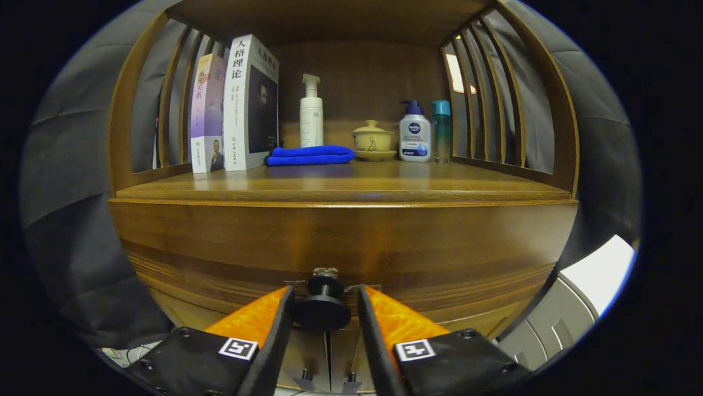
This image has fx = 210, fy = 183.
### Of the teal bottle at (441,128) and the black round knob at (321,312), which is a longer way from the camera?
teal bottle

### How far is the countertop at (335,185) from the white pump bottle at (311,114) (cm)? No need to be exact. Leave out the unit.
26

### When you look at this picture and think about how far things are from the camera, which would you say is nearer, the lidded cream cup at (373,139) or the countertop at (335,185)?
countertop

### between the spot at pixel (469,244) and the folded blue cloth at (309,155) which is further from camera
folded blue cloth at (309,155)

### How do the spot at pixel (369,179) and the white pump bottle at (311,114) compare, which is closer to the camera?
spot at pixel (369,179)

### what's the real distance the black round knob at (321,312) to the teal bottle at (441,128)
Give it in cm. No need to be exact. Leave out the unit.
38

